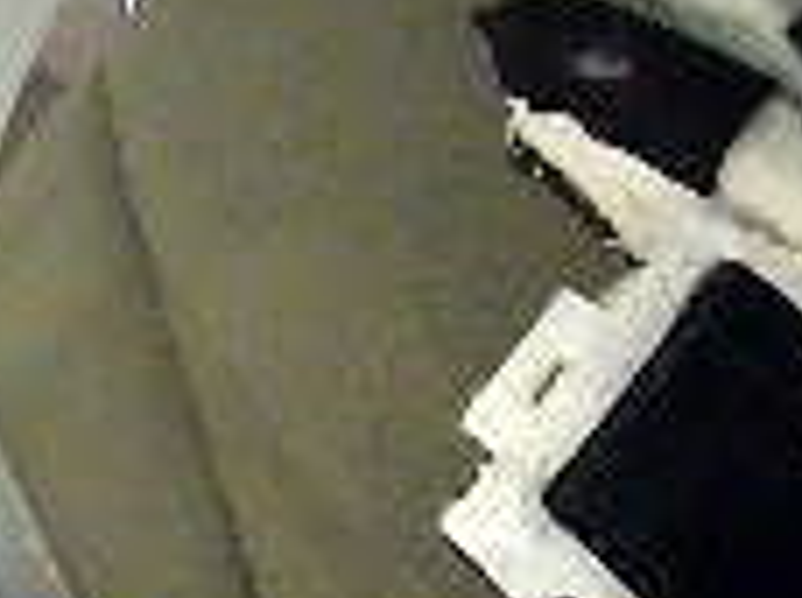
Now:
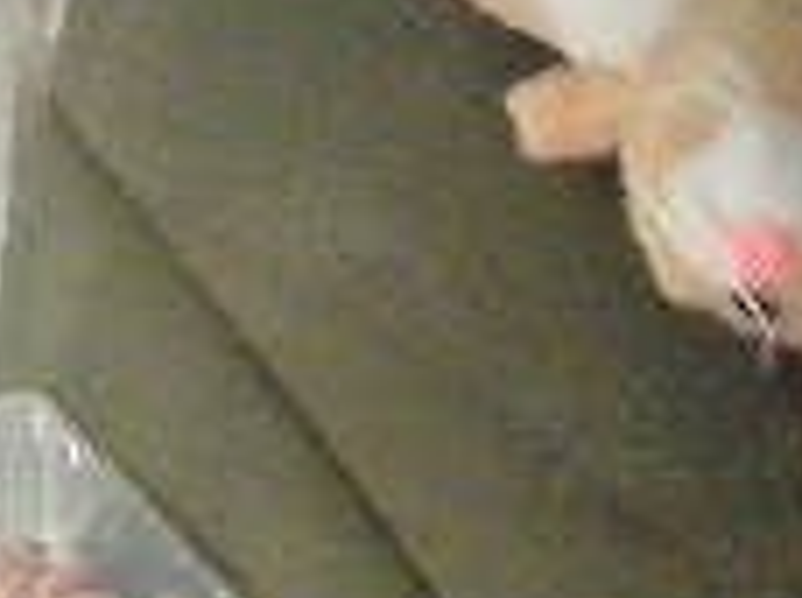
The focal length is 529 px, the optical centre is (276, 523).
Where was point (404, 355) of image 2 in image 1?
[373, 578]
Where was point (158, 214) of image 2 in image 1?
[165, 275]
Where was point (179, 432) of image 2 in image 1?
[111, 506]
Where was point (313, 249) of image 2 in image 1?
[321, 424]
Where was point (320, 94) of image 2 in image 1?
[399, 266]
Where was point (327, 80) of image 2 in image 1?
[414, 255]
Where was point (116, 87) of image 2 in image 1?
[172, 101]
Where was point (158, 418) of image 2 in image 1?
[93, 478]
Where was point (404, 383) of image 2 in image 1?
out of view
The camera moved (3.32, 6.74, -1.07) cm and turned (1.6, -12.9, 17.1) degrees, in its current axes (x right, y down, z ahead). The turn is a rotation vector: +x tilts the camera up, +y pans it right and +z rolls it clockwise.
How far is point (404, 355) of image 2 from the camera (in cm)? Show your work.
In image 1: (373, 578)
Lens distortion: small
Without the rotation = (373, 578) rotated by (-1.6, 12.9, -17.1) degrees = (518, 545)
Disparity in y = 545 − 355 = 190 px
Pixels from centre = 545 − 523 = 22 px
Depth = (focal length × move down − pixels from centre × move ahead) / disparity = (529 × 6.74 − 22 × (-1.07)) / 190 = (3565.46 − (-23.54)) / 190 = 3589 / 190 = 18.9 cm
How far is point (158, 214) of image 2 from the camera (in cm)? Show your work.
In image 1: (165, 275)
Lens distortion: too large to triangulate
Depth by eye ≈ 25.4 cm
